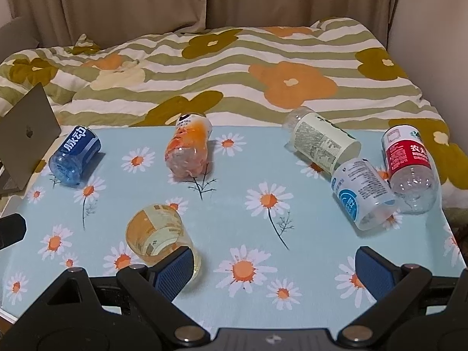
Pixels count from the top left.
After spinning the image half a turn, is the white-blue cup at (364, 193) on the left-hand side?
yes
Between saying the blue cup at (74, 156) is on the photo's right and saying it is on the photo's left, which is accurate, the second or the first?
the second
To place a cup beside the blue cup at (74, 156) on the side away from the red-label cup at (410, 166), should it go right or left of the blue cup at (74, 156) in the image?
left
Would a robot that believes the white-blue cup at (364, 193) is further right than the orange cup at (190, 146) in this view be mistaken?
no
